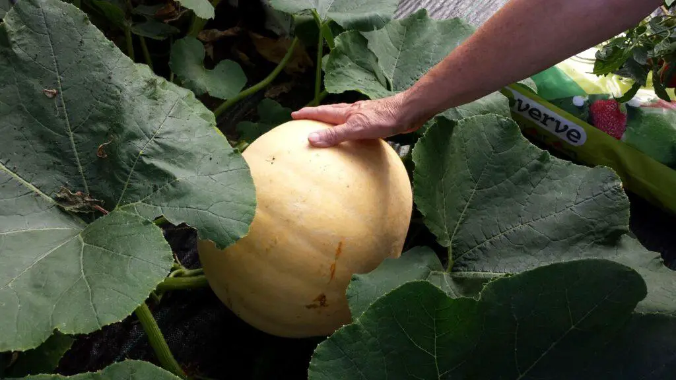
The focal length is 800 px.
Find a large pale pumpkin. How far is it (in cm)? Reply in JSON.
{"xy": [309, 229], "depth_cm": 97.5}
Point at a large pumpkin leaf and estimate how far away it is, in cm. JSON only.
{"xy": [401, 60], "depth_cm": 120.0}
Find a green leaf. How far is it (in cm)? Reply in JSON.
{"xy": [498, 329], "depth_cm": 82.4}
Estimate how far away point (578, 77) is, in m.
1.442
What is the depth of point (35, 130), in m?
0.911
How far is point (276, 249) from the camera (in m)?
0.977
